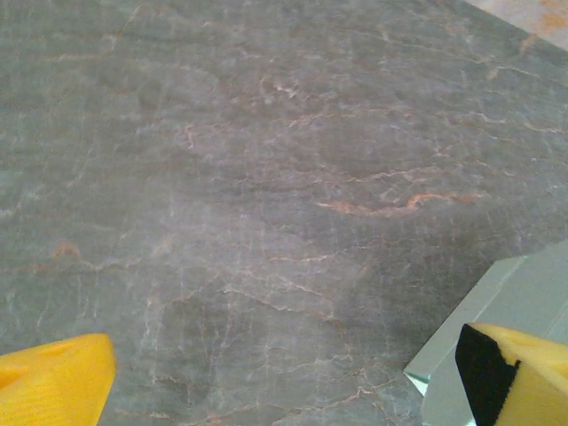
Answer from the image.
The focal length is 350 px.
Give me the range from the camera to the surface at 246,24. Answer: ~14in
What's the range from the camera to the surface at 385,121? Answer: ~14in
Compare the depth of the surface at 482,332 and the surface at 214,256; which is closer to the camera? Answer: the surface at 482,332
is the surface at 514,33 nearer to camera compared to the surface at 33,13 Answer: no
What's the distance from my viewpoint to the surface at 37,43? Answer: ~12in
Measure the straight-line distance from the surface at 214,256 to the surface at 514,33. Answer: ~18in
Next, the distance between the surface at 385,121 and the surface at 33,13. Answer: ~14in
